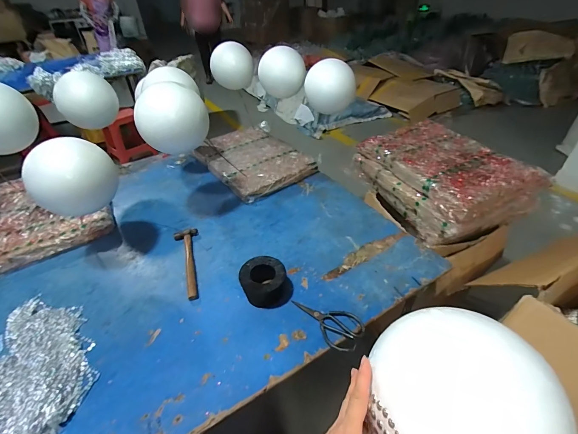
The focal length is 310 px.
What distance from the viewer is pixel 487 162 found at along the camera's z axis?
1.06 metres

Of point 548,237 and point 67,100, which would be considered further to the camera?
point 548,237

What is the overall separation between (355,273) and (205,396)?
1.562ft

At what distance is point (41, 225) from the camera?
1.05m

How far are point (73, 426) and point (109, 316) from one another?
0.839ft

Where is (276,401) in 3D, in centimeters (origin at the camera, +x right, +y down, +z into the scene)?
(-4.3, 65.5, 109.0)

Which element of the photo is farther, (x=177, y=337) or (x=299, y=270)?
(x=299, y=270)

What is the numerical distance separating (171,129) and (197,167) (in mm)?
563

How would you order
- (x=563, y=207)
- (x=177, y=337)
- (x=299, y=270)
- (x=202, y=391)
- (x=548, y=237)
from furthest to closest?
(x=563, y=207)
(x=548, y=237)
(x=299, y=270)
(x=177, y=337)
(x=202, y=391)

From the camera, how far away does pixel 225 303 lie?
2.630 ft

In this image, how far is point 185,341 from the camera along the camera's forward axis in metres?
0.73

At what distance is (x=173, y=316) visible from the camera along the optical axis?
78.2cm

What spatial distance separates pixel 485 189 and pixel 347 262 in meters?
0.48

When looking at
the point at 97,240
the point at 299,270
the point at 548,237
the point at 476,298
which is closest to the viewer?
the point at 299,270

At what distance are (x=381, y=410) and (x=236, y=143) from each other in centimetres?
134.6

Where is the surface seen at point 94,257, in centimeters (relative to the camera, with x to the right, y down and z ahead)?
(-62.8, 13.1, 98.7)

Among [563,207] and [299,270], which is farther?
[563,207]

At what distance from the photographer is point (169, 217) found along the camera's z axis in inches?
43.31

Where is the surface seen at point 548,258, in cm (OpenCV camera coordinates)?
(79.4, 12.6, 93.9)

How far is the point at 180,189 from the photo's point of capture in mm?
1283

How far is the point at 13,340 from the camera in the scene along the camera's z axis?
754 millimetres

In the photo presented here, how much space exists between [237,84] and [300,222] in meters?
0.89

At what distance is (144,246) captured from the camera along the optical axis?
1.00 meters
